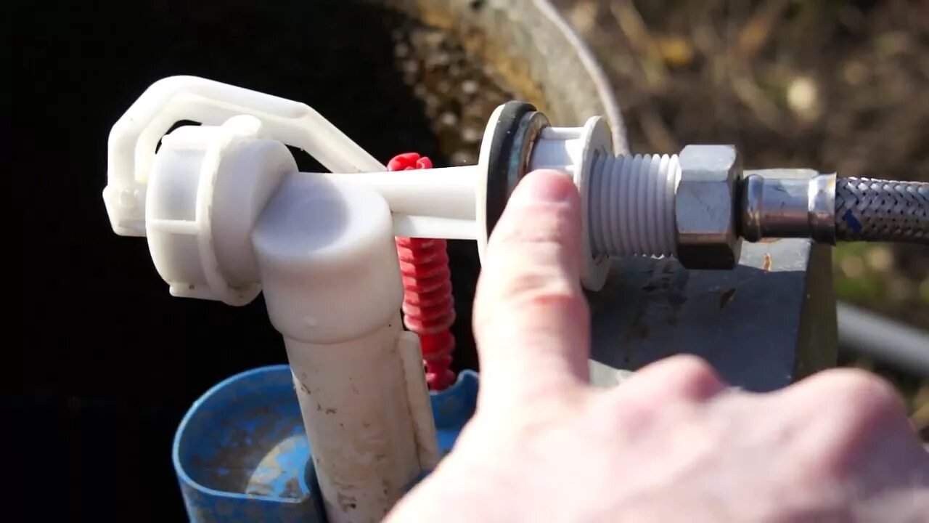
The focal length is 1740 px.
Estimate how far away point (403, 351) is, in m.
0.38
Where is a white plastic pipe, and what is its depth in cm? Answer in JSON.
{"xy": [358, 421], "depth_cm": 38.0}
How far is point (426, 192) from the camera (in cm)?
37.5
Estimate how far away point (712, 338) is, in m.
0.38
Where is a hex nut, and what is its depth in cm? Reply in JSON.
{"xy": [708, 207], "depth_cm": 35.6}
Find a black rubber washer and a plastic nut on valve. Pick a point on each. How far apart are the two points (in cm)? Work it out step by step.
Black rubber washer: at (504, 160), depth: about 35.9 cm
Plastic nut on valve: at (212, 207), depth: about 35.9 cm
Difference in the image plane: about 6.1 cm
Depth difference = 35.9 - 35.9 = 0.0 cm
Total distance = sqrt(difference in the image plane^2 + depth difference^2) = sqrt(6.1^2 + 0.0^2) = 6.1 cm
